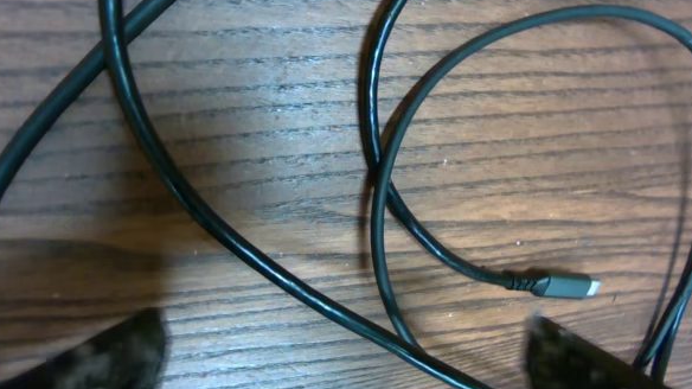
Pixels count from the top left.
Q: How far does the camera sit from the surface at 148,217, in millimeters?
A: Approx. 104 mm
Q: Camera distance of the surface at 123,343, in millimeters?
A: Approx. 78 mm
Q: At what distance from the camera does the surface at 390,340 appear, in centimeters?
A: Approx. 11.3 cm
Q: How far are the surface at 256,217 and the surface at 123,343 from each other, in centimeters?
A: Approx. 4.6 cm
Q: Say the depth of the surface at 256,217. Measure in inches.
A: Approx. 4.4 in
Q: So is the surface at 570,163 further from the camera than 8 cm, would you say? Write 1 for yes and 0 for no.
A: 1
